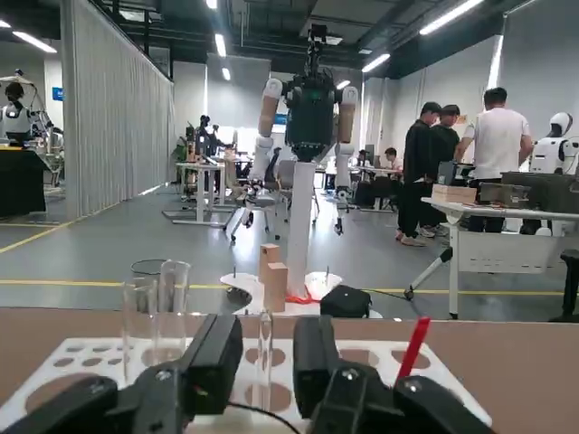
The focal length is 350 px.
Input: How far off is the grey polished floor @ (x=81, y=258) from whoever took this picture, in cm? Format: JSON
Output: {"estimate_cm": 282.8}
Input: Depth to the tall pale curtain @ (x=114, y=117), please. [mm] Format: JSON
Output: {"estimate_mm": 5002}
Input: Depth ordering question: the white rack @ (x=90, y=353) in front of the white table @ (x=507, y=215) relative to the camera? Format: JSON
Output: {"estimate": true}
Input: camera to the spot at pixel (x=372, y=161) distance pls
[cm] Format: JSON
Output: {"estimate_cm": 684.0}
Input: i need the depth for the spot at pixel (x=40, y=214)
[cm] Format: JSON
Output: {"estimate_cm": 420.7}
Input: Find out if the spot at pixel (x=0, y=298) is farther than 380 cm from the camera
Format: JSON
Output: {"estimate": false}
